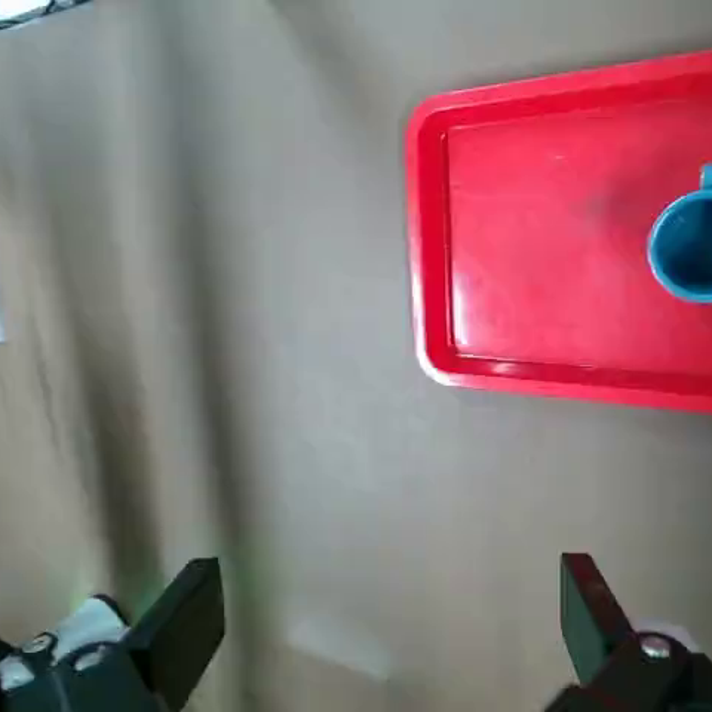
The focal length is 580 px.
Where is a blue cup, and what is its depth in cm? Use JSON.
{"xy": [711, 241], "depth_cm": 44.3}
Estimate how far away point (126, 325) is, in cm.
82.9
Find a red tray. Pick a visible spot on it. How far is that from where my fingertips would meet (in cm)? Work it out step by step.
Where the fingertips would meet: pixel (396, 559), depth: about 15.6 cm
Red tray: pixel (542, 178), depth: about 50.0 cm
Ahead = object depth - fingertip depth = 50.0 - 15.6 = 34.4 cm
Right of the fingertips: about 10.8 cm
Down from the fingertips: about -21.2 cm
Total distance = sqrt(ahead^2 + right^2 + down^2) = sqrt(34.4^2 + 10.8^2 + (-21.2)^2) = 41.8 cm
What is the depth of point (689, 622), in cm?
52.4
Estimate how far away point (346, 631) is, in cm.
74.8
